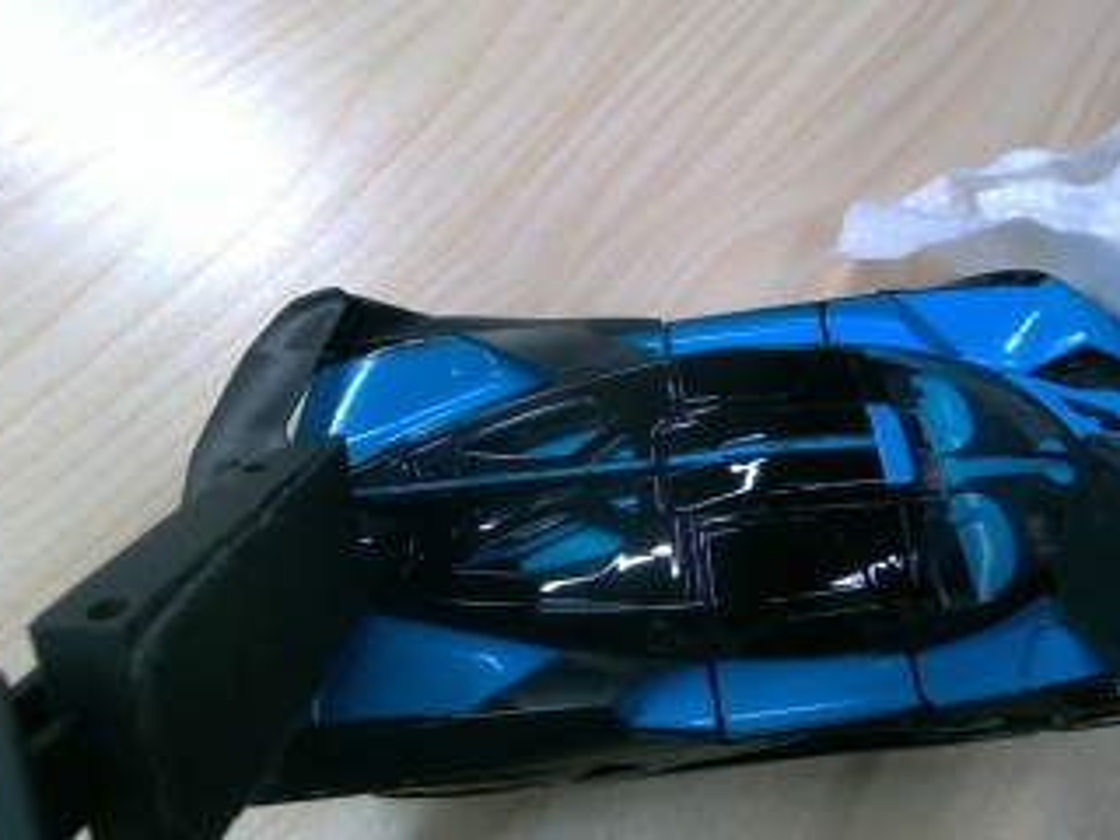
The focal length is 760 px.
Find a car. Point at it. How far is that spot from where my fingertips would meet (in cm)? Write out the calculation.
Where the fingertips would meet: at (698, 470), depth ~ 11.4 cm
Car: at (712, 516), depth ~ 9.3 cm
Forward = object depth - fingertip depth = 9.3 - 11.4 = -2.1 cm
Right of the fingertips ~ 0.0 cm
Down from the fingertips ~ 0.4 cm
Total distance = sqrt(forward**2 + right**2 + down**2) = sqrt((-2.1)**2 + 0.0**2 + 0.4**2) = 2.1 cm
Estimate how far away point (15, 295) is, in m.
0.155
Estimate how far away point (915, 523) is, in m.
0.096
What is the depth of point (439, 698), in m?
0.089
